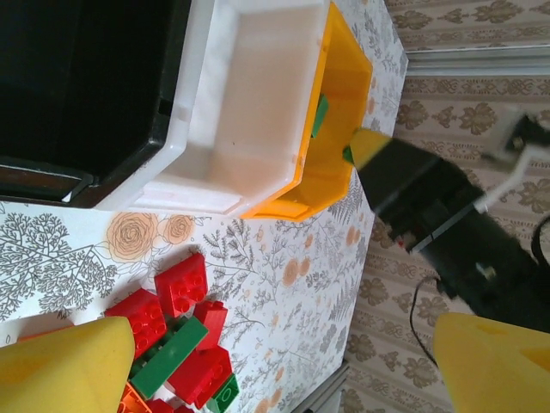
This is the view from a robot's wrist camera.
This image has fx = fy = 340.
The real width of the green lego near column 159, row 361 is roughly 2.4 centimeters.
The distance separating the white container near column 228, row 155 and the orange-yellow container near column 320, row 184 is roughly 12.3 centimeters.
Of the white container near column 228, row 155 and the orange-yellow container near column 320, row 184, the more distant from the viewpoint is the orange-yellow container.
